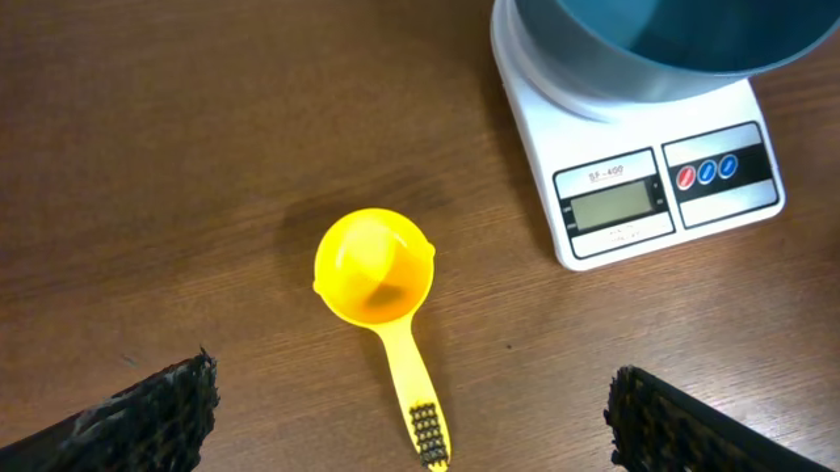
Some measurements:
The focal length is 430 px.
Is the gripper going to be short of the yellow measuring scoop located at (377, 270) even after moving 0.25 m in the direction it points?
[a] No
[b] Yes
a
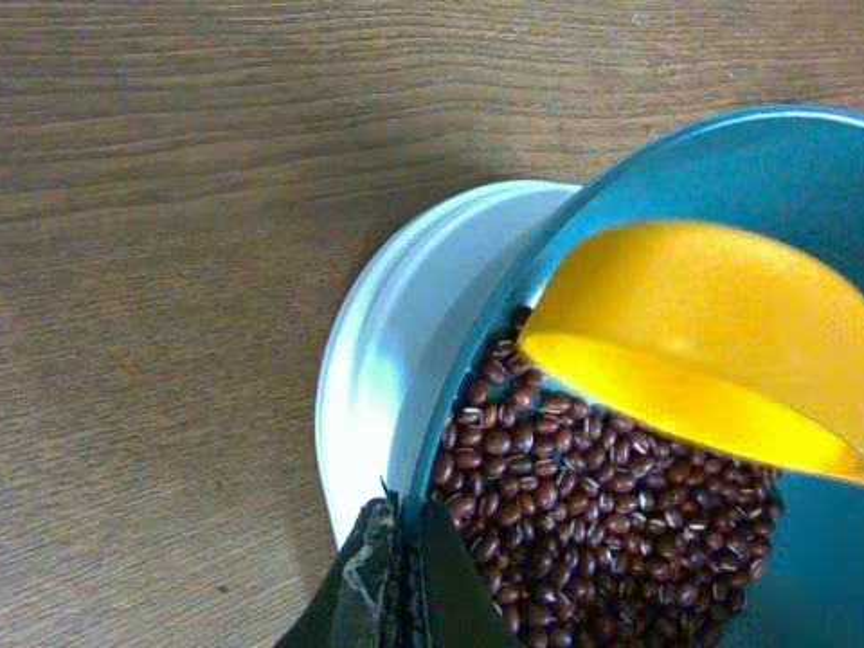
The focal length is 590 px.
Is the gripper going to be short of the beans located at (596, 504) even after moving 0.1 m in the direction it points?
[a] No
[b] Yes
a
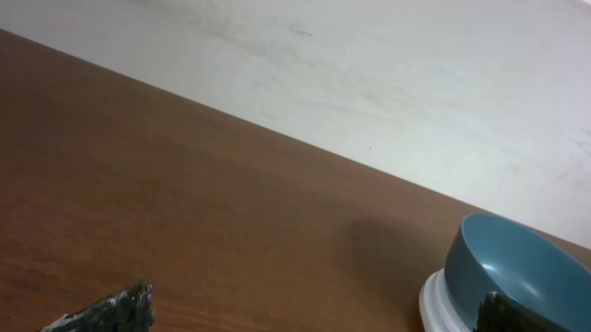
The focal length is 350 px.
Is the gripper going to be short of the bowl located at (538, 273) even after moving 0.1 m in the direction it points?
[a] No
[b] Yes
b
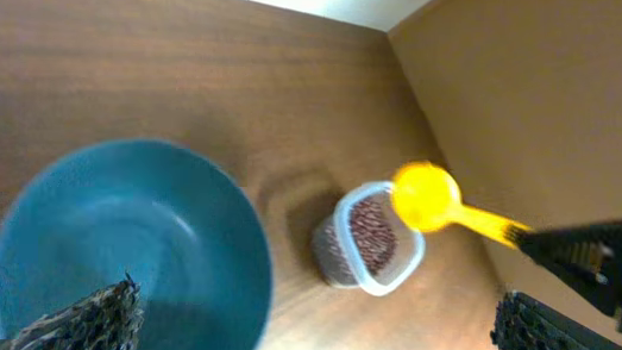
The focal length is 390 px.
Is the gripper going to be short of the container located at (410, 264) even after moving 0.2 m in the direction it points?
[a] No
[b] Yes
b
